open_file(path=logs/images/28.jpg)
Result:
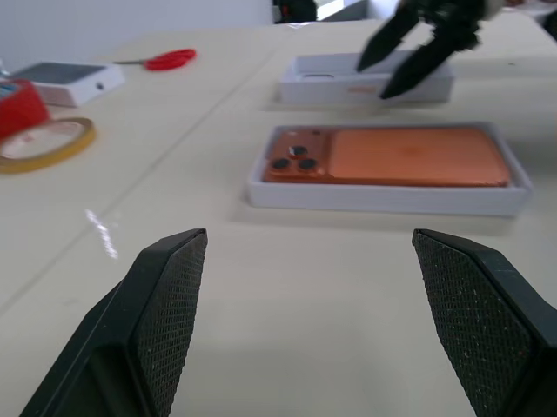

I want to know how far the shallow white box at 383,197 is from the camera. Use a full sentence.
The picture puts the shallow white box at 383,197 at a depth of 0.223m.
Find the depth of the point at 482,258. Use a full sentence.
The distance from the camera to the point at 482,258 is 0.074m.
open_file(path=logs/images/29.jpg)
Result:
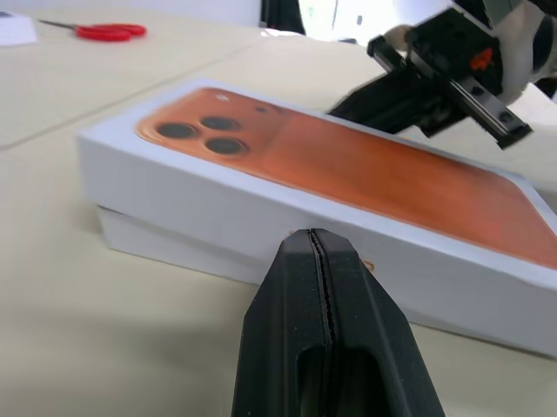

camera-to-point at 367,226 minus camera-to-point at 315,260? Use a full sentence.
With the point at 315,260 set to zero depth, the point at 367,226 sits at 0.023m.
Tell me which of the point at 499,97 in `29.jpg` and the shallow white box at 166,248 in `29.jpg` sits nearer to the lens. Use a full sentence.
Of the point at 499,97 in `29.jpg` and the shallow white box at 166,248 in `29.jpg`, the one in front from the camera's view is the shallow white box at 166,248 in `29.jpg`.
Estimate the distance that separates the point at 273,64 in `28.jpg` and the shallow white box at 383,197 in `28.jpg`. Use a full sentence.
The real-world distance between the point at 273,64 in `28.jpg` and the shallow white box at 383,197 in `28.jpg` is approximately 0.355m.
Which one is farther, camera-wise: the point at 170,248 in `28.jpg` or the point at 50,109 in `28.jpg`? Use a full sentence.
Of the point at 170,248 in `28.jpg` and the point at 50,109 in `28.jpg`, the more remote from the camera is the point at 50,109 in `28.jpg`.
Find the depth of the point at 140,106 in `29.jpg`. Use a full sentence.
The distance from the camera to the point at 140,106 in `29.jpg` is 0.135m.
